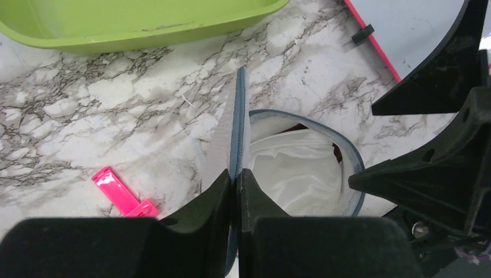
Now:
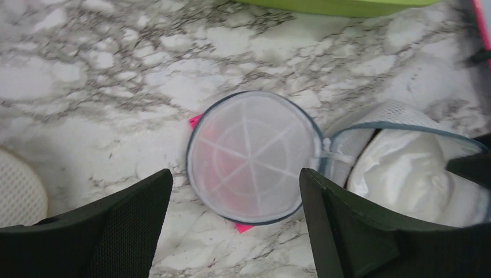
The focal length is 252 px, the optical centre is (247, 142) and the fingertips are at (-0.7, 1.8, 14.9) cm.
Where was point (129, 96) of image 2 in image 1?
[28, 171]
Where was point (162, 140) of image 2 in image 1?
[73, 203]
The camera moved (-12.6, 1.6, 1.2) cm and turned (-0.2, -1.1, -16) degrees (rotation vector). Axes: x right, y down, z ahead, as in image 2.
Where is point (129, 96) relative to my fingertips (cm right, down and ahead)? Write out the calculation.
Match in image 1: (28, 171)
Lens distortion: small
Corrected for the turn = (28, 171) rotated by (0.2, 1.1, 16) degrees = (37, 110)
Parallax in x = 37 - 129 = -92 px
Pixels from centre = 37 - 247 = -210 px
Depth = (focal length · move right - pixels from centre · move ahead) / parallax = (252 · (-12.6) - (-210) · 1.2) / (-92) = (-3175.2 - (-252)) / (-92) = -2923.2 / (-92) = 31.8 cm
Right of the camera ≈ -15.1 cm
Down from the camera ≈ -5.8 cm
From the fingertips = (right, down, depth) - fingertips = (-15.1, -5.8, 31.8) - (-0.7, 1.8, 14.9) = (-14.4, -7.6, 16.9) cm
Would the fingertips close on that exact spot? no
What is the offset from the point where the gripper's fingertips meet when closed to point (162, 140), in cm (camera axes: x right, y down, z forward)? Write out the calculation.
Match in image 1: (73, 203)
Lens distortion: small
Corrected for the turn = (73, 203) rotated by (0.2, 1.1, 16) degrees = (70, 152)
Parallax in x = 70 - 162 = -92 px
Pixels from centre = 70 - 247 = -177 px
Depth = (focal length · move right - pixels from centre · move ahead) / parallax = (252 · (-12.6) - (-177) · 1.2) / (-92) = (-3175.2 - (-212.4)) / (-92) = -2962.8 / (-92) = 32.2 cm
Right of the camera = (x - centre x) · depth / focal length = (162 - 247) · 32.2 / 252 = -10.9 cm
Down from the camera = (y - centre y) · depth / focal length = (140 - 142) · 32.2 / 252 = -0.3 cm
From the fingertips = (right, down, depth) - fingertips = (-10.9, -0.3, 32.2) - (-0.7, 1.8, 14.9) = (-10.2, -2.1, 17.3) cm
Would the fingertips close on that exact spot? no
